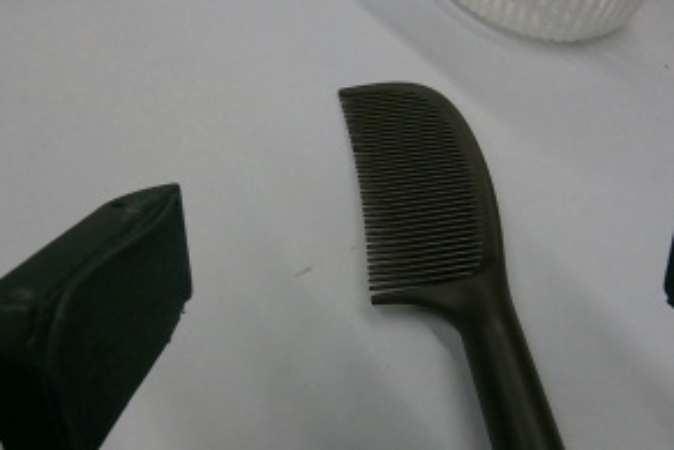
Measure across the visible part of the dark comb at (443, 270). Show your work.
Actual size ≈ 4.7 cm
Endpoints: (370, 290), (504, 254)
Size in the image = √((504 - 370)² + (290 - 254)²) = 139 px
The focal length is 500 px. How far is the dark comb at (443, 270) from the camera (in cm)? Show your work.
Depth = focal length × actual size / size in the image = 500 × 4.7 / 139 = 16.9 cm
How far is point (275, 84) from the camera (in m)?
0.23
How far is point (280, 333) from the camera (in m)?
0.16
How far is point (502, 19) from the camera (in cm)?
25.9
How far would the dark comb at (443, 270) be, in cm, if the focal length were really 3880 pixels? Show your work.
Depth = focal length × actual size / size in the image = 3880 × 4.7 / 139 = 131.2 cm
